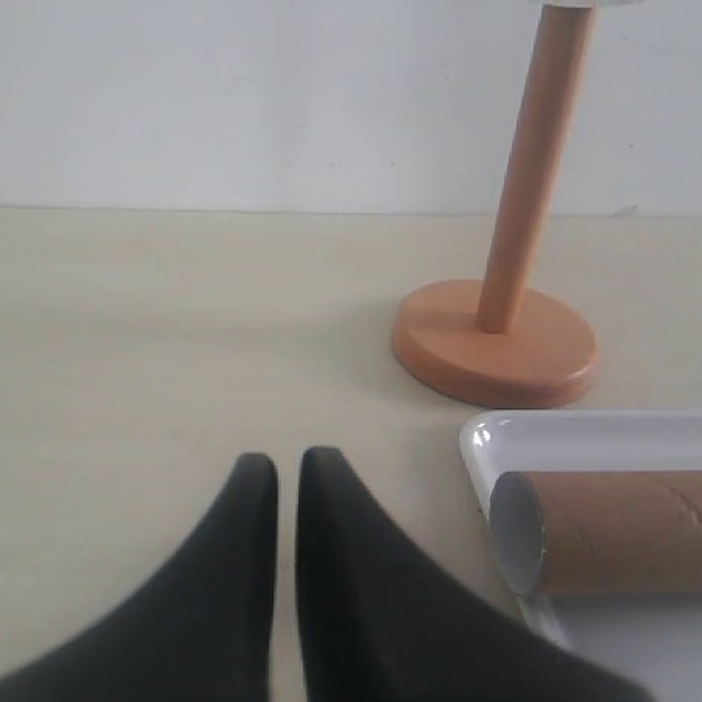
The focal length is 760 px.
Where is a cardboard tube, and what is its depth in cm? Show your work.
Location: (574, 532)
Edge pixels: (637, 472), (637, 594)
Span in the image = 594 − 472 = 122 px
True span ≈ 4.9 cm
Distance = focal length × true span / span in the image = 760 × 4.9 / 122 = 30.5 cm
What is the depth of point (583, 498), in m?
0.306
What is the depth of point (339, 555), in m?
0.084
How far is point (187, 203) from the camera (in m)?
0.676
